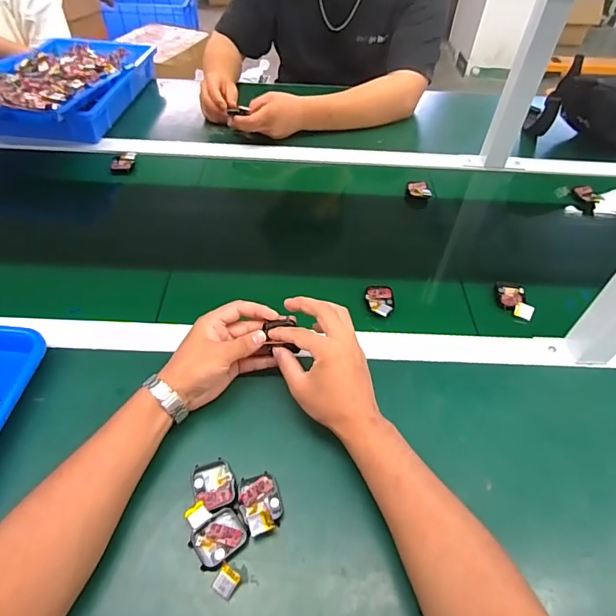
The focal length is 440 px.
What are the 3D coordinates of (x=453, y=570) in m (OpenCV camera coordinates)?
(0.109, 0.198, 0.331)

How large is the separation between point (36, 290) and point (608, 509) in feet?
3.655

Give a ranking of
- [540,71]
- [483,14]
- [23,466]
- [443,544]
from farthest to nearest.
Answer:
1. [483,14]
2. [540,71]
3. [23,466]
4. [443,544]

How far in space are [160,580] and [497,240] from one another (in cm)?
105.3

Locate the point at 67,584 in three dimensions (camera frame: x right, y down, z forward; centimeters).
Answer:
(-18.3, 21.1, 33.6)

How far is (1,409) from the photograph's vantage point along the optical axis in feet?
1.410

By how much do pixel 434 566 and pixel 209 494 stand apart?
0.204 metres

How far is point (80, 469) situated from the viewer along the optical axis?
0.372 metres

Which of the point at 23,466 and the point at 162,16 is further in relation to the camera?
the point at 162,16

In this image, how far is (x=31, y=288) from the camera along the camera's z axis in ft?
3.311

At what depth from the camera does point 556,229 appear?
101.4 centimetres

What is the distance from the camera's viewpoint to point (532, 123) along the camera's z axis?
0.851 metres

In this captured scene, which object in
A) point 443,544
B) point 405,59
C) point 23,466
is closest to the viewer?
point 443,544

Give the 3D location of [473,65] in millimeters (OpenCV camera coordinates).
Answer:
(900, -1315, 2394)

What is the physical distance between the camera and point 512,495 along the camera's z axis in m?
0.425

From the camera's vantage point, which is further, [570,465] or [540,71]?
[540,71]

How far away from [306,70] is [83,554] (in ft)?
3.262

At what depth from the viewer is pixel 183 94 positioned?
1.031 metres

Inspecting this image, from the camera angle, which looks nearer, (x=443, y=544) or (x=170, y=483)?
(x=443, y=544)

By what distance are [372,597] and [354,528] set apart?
0.177ft

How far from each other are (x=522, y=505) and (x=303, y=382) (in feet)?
0.782

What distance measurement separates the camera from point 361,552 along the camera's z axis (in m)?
0.391

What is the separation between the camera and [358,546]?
0.395m
